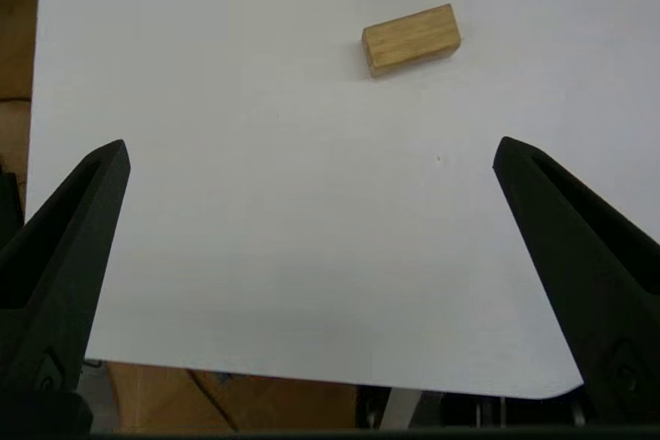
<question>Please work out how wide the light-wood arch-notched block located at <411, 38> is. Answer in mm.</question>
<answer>32</answer>
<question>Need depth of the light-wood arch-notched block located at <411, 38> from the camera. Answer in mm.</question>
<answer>326</answer>
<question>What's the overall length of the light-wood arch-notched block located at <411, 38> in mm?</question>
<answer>64</answer>
